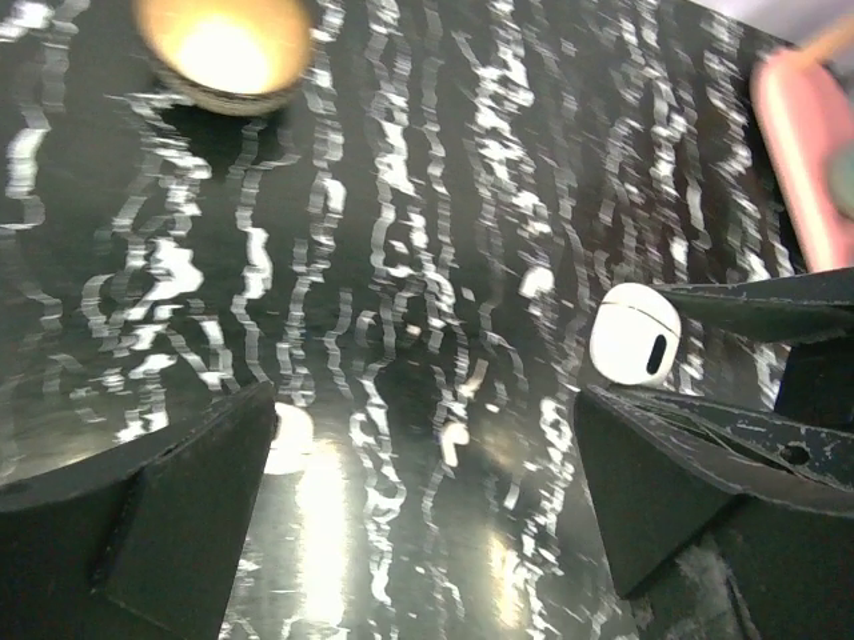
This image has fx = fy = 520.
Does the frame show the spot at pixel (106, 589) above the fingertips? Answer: No.
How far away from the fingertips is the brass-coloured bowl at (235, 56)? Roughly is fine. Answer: Around 31 centimetres, I'd say.
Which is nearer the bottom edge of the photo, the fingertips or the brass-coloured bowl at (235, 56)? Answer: The fingertips are closer to the bottom edge than the brass-coloured bowl at (235, 56).
